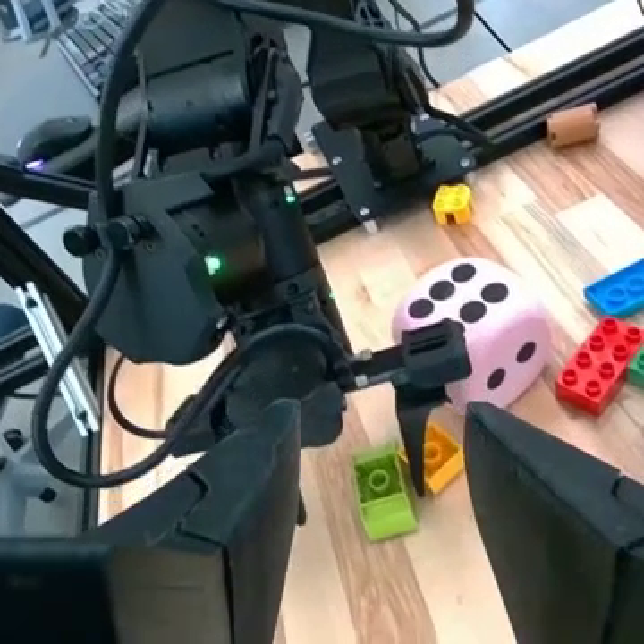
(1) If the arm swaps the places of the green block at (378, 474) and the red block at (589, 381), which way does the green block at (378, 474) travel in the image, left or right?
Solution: right
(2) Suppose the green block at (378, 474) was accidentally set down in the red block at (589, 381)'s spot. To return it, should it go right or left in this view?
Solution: left
